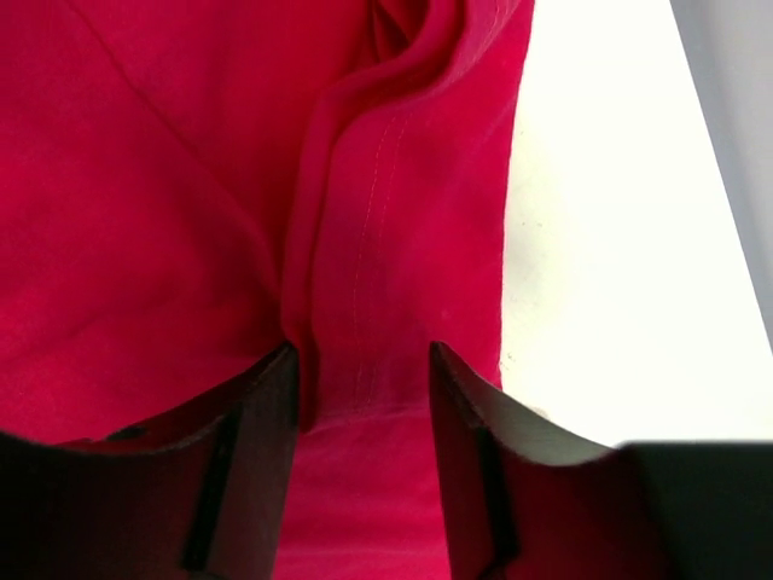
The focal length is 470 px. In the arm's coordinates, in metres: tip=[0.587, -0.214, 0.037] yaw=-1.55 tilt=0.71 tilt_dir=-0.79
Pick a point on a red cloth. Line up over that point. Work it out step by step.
Red cloth: at (237, 175)
Spot straight below the gripper: (358, 342)
Error right in the picture ≈ -0.031 m
Error up in the picture ≈ 0.055 m
Picture right, in the arm's axes = (cos(yaw), sin(yaw)) = (cos(-1.55), sin(-1.55)) = (0.021, -1.000)
Picture up, in the arm's axes = (-sin(yaw), cos(yaw)) = (1.000, 0.021)
Move = error right * picture right + error up * picture up = -0.031 * (0.021, -1.000) + 0.055 * (1.000, 0.021) = (0.054, 0.032) m
Target = tip + move = (0.587, -0.214) + (0.054, 0.032) = (0.641, -0.182) m
Length of the move = sqrt(0.054^2 + 0.032^2) = 0.063 m
Already lined up (within 0.02 m)? 0.063 >= 0.02, so no
